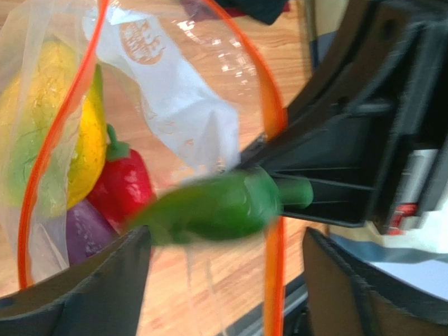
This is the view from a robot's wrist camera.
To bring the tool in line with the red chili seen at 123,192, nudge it left.
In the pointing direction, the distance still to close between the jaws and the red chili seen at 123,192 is 0.095 meters.
